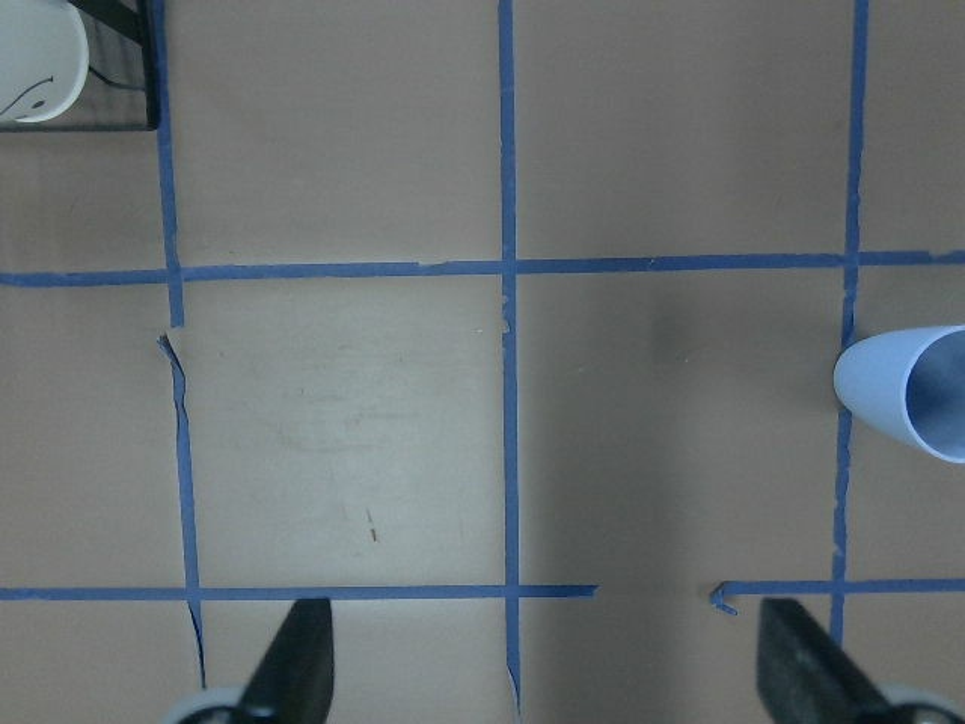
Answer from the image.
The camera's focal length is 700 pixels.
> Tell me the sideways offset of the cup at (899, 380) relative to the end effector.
21.9 cm to the right
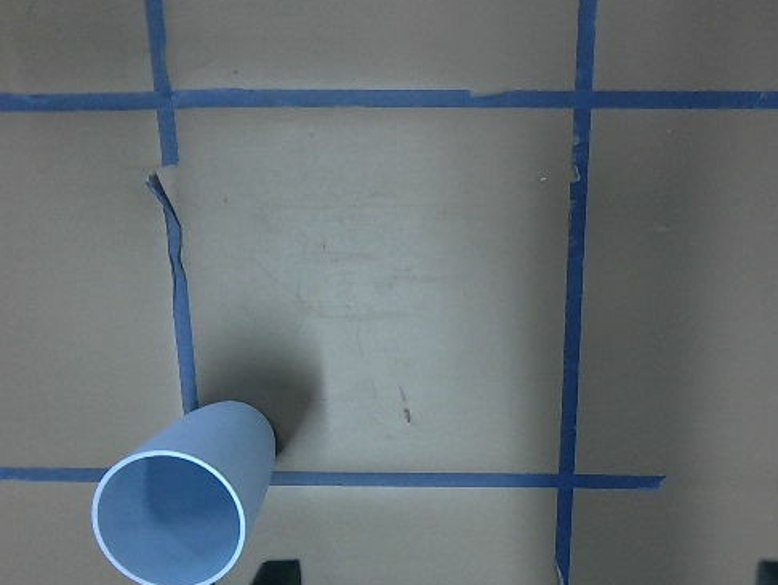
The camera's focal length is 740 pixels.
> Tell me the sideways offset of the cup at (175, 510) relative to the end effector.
18.5 cm to the left
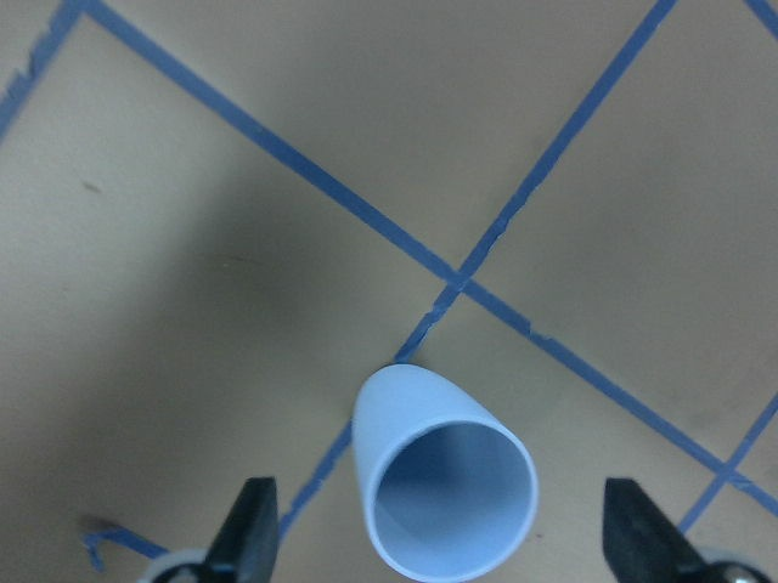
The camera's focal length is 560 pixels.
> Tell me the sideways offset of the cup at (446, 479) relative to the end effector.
1.7 cm to the right
